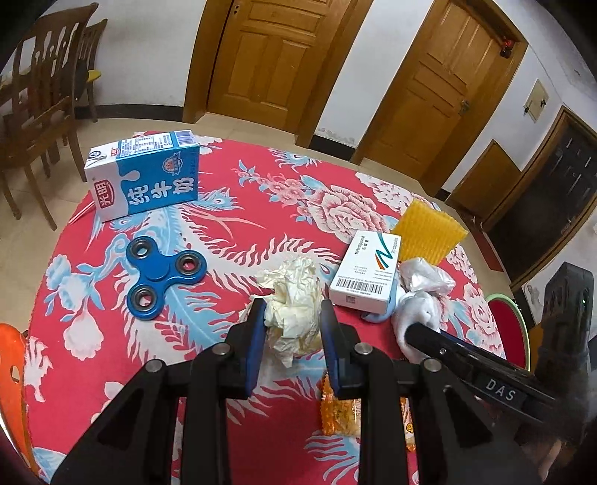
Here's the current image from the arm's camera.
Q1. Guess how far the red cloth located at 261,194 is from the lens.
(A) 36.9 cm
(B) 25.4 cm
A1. B

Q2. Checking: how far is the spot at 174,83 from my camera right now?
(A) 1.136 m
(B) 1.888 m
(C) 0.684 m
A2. A

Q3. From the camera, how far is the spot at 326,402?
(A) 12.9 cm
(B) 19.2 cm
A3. A

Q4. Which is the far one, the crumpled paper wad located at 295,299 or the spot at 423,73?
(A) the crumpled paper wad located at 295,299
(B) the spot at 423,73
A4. B

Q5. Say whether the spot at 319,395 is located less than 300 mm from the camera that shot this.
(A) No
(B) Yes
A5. B

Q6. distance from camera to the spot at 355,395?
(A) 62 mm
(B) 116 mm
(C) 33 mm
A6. A

